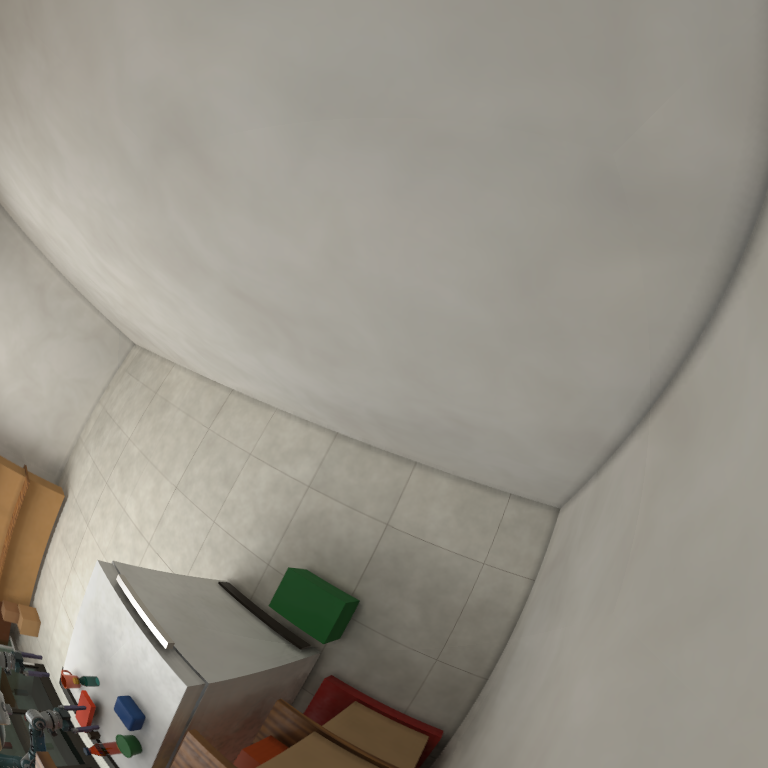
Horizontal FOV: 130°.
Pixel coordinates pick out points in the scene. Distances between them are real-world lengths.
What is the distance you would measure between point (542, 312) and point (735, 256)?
310mm

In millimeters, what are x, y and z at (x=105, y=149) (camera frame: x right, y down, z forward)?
(-707, -595, 501)

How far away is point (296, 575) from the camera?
134.5 centimetres

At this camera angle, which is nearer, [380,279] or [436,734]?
[380,279]

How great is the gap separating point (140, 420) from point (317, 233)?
2987mm

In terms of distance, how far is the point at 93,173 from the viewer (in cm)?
60.7

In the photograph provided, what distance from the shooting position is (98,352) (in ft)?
9.68

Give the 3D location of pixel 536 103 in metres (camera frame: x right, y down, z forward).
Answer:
(0.151, -0.277, 0.229)

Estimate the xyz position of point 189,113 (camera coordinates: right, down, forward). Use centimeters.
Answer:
(-32.9, -45.8, 37.6)

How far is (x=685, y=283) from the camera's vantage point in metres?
0.30

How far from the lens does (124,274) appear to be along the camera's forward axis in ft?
4.16

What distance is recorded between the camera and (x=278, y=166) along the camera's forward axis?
442 mm

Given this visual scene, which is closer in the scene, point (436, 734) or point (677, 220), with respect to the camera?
point (677, 220)

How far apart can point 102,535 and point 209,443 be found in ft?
4.92

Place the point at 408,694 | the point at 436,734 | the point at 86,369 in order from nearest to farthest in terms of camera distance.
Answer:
the point at 436,734, the point at 408,694, the point at 86,369

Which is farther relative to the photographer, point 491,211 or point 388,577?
point 388,577

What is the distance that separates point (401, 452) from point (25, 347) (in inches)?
155.07

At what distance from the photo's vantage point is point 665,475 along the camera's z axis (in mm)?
370

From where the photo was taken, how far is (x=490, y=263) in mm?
452

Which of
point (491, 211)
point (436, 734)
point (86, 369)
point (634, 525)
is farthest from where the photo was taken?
point (86, 369)

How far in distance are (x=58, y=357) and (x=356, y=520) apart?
3.69m

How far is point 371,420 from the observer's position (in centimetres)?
139.1

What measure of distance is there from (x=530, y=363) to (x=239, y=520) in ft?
6.02
